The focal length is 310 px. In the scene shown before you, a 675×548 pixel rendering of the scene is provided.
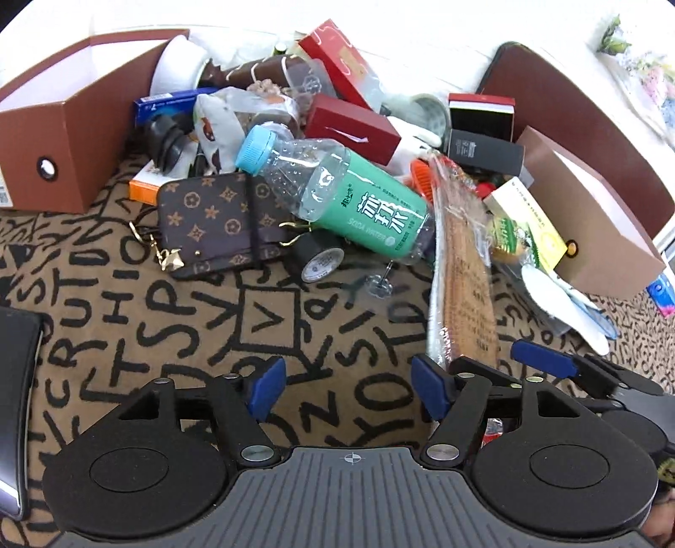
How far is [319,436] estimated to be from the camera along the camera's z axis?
0.560 feet

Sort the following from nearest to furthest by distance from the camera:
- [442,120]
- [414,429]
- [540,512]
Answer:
[540,512], [414,429], [442,120]

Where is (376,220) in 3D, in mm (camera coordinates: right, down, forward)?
(19, -46, 218)

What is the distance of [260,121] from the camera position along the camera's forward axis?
0.242 meters

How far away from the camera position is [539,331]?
0.979ft

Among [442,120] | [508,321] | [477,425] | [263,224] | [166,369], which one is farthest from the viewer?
[442,120]

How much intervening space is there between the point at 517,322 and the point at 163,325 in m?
0.315

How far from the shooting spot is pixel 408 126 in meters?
0.347

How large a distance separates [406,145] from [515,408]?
0.320 metres

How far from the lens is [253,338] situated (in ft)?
0.645

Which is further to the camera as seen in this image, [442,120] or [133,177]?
[442,120]

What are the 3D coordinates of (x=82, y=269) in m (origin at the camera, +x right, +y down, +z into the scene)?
(-0.199, -0.012, 0.173)

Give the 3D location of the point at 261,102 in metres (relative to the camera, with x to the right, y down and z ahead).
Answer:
(-0.082, -0.171, 0.249)

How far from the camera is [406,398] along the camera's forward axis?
20.3 cm

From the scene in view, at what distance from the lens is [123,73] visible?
176 mm

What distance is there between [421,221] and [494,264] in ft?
0.466

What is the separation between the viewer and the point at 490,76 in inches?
15.35

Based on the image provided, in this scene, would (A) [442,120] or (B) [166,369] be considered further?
(A) [442,120]

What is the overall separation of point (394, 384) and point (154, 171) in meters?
0.267

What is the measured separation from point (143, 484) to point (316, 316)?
7.11 inches

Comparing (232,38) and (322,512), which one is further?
(232,38)

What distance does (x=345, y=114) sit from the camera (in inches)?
9.70

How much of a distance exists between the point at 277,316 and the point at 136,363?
10.2cm
